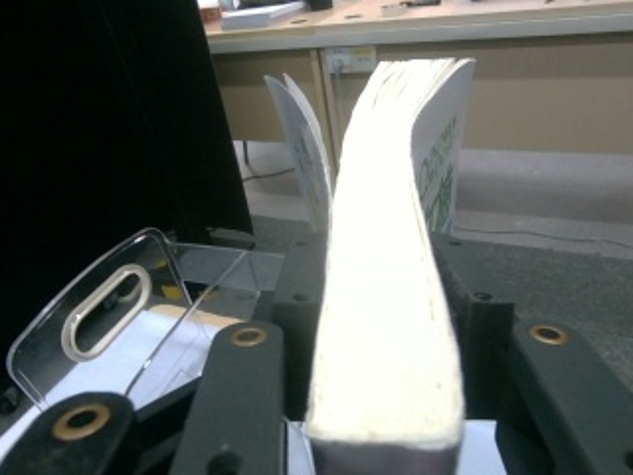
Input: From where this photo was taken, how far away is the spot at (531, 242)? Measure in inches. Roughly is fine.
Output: 58 inches.
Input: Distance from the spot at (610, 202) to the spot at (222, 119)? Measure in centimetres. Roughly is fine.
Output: Roughly 145 centimetres.
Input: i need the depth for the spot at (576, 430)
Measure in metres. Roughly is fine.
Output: About 0.05 metres from the camera.
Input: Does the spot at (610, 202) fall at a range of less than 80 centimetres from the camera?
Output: No
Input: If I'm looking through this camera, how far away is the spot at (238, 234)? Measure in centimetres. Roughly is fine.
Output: It's roughly 177 centimetres from the lens.
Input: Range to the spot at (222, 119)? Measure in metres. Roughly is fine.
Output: Maybe 1.29 metres.
